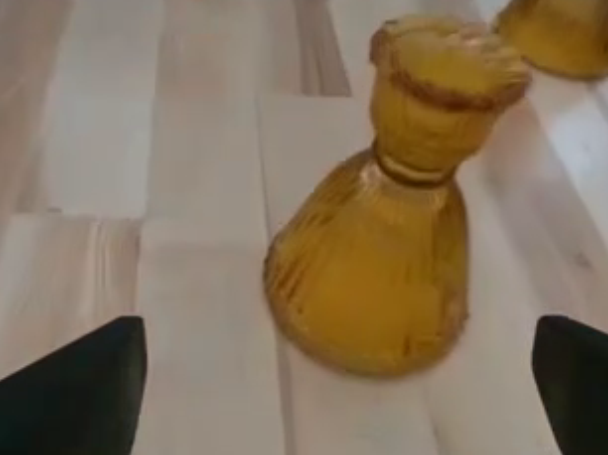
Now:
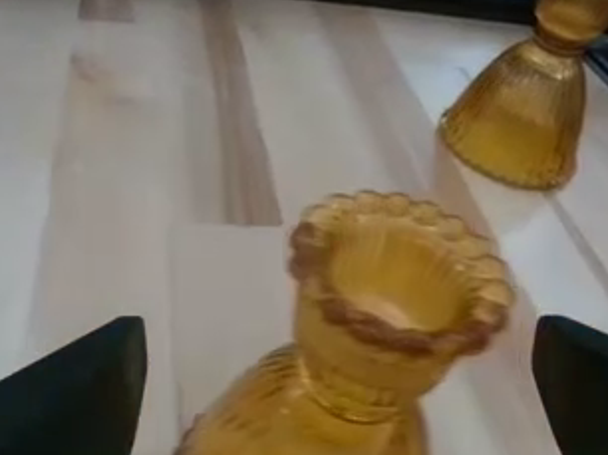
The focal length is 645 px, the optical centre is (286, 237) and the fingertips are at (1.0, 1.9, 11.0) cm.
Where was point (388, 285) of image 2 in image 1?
[440, 77]
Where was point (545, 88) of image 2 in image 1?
out of view
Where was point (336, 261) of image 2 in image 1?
[404, 57]
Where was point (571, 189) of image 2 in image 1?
out of view
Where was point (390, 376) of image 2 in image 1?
[440, 133]
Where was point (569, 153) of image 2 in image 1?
out of view
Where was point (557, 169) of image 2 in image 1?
[600, 63]
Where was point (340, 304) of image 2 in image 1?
[406, 76]
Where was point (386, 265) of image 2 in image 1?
[442, 64]
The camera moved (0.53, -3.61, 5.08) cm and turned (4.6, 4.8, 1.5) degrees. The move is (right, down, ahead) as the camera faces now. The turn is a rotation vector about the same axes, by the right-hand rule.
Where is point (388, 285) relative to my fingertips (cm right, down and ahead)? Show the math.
Match in image 1: (440, 77)
Lens distortion: small
Without the rotation = (440, 77) rotated by (-4.6, -4.8, -1.5) degrees = (378, 130)
Parallax in y = 130 - 285 = -155 px
Pixels from centre = 130 - 237 = -107 px
Depth = (focal length * move down - pixels from centre * move ahead) / parallax = (645 * (-3.61) - (-107) * 5.08) / (-155) = (-2328.45 - (-543.56)) / (-155) = -1784.89 / (-155) = 11.5 cm
Right of the camera = (x - centre x) * depth / focal length = (388 - 286) * 11.5 / 645 = 1.8 cm
Down from the camera = (y - centre y) * depth / focal length = (285 - 237) * 11.5 / 645 = 0.9 cm
From the fingertips = (right, down, depth) - fingertips = (1.8, 0.9, 11.5) - (1.0, 1.9, 11.0) = (0.8, -1.0, 0.5) cm
Between the fingers? maybe
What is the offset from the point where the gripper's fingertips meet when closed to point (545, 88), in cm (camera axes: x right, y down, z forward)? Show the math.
Match in image 1: out of view, so can't triangulate
Depth ~ 29.7 cm
Right of the camera = (x - centre x) * depth / focal length = (545 - 286) * 29.7 / 645 = 11.9 cm
Down from the camera = (y - centre y) * depth / focal length = (88 - 237) * 29.7 / 645 = -6.9 cm
From the fingertips = (right, down, depth) - fingertips = (11.9, -6.9, 29.7) - (1.0, 1.9, 11.0) = (10.9, -8.8, 18.7) cm
Between the fingers? no
